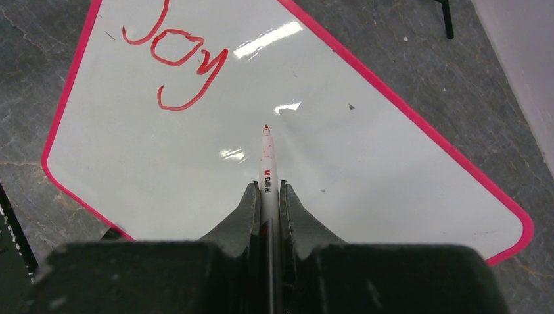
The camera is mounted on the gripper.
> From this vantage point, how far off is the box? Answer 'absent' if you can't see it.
absent
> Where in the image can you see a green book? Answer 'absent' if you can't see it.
absent
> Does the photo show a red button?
no
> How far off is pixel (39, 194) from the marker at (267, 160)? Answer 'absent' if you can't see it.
298 mm
